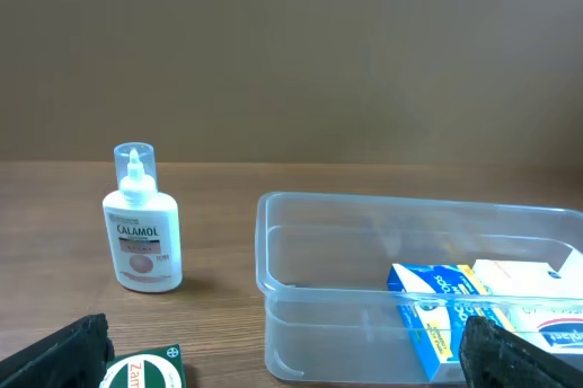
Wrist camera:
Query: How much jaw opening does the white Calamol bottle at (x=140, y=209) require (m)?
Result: 0.061m
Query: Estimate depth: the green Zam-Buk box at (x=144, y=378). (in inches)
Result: 9.4in
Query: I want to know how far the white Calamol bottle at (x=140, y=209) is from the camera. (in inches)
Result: 11.6in
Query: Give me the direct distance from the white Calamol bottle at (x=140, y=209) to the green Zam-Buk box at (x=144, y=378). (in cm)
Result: 12.6cm
